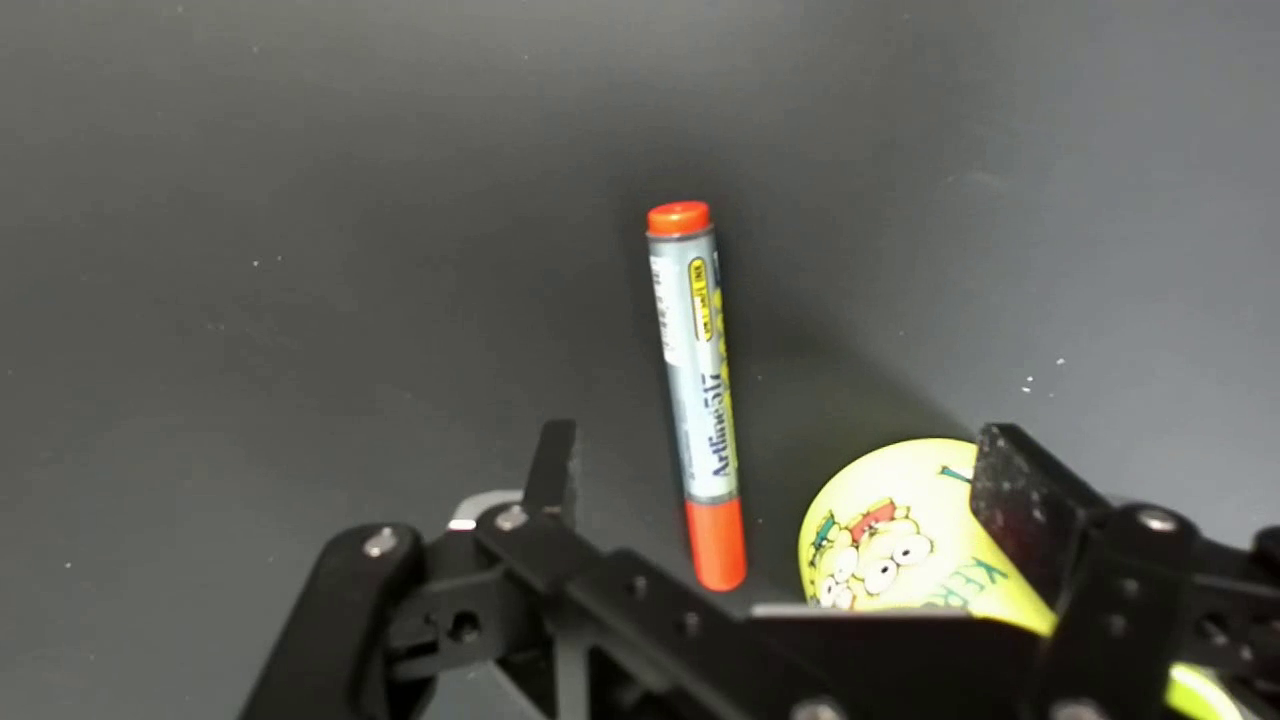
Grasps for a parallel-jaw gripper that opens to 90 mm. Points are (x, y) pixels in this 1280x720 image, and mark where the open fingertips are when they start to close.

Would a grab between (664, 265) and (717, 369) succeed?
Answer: No

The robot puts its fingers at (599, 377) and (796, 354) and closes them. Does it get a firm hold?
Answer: Yes

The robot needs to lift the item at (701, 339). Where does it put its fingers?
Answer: [[639, 409], [764, 396]]

